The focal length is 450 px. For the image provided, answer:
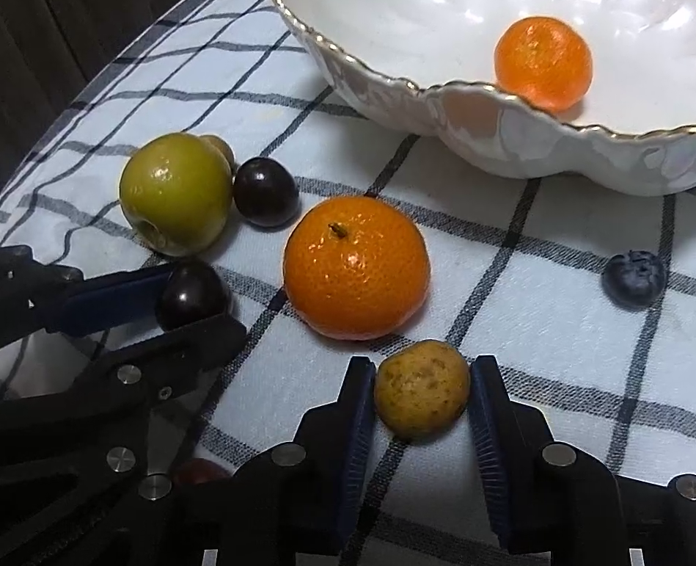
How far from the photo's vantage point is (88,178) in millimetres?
228

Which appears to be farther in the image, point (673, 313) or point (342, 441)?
point (673, 313)

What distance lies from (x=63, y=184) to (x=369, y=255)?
210 mm

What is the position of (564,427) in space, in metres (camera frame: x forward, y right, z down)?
(0.118, 0.062, 0.044)

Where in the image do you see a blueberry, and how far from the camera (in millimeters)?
(634,280), 126 millimeters

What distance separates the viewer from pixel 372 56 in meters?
0.215

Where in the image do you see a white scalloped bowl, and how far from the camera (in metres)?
[636, 153], 0.100 metres

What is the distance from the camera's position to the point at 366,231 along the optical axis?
0.129 meters

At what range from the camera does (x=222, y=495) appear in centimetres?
7.8

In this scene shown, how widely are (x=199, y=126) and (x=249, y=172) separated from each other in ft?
0.286

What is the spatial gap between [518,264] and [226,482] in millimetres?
120

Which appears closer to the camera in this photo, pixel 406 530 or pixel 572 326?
pixel 406 530

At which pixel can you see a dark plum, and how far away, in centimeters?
(267, 194), 17.0 centimeters

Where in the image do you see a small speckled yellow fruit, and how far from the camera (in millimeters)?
(423, 388), 108 millimeters

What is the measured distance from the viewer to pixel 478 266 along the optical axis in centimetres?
15.5

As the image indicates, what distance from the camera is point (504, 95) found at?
99 mm

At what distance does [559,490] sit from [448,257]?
10.3 cm

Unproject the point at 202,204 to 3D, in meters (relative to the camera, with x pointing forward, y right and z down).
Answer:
(0.159, -0.054, -0.028)

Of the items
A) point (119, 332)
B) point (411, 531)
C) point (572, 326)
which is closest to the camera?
point (411, 531)

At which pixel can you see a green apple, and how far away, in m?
[177, 194], 0.153 m

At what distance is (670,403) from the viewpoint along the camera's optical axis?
0.112 meters

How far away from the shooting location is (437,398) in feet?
0.355
